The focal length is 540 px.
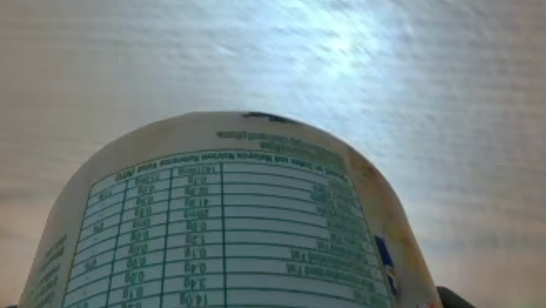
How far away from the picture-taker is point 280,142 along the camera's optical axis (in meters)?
0.090

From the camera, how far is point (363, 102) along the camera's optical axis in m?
0.179

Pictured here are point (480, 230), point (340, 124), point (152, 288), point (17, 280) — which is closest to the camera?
point (152, 288)

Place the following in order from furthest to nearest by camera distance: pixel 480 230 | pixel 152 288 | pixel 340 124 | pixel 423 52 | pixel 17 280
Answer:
pixel 17 280, pixel 480 230, pixel 340 124, pixel 423 52, pixel 152 288

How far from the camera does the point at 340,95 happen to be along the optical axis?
0.177 m

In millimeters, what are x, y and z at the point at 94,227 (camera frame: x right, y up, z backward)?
(-27, -11, -79)

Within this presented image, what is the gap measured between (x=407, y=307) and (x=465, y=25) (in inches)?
3.89

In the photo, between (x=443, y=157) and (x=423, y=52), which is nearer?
(x=423, y=52)

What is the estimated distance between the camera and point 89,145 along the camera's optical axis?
221mm

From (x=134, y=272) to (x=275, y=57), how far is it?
11.1 centimetres

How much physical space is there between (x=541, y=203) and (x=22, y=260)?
291 millimetres

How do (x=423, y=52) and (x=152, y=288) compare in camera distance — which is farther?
(x=423, y=52)

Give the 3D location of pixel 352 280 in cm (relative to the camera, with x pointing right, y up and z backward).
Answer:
(1.0, -1.7, -7.3)

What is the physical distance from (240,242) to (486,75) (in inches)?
4.65

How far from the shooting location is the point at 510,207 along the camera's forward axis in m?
0.210

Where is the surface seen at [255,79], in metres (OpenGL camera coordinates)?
(-0.006, 0.025, -0.177)

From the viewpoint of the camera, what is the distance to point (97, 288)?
69mm

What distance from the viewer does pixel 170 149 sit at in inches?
3.40

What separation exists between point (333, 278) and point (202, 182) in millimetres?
23

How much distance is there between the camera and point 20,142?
0.227m

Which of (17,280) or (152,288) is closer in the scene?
(152,288)

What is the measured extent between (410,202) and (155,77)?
10.9cm

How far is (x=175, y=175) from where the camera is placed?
3.19 inches
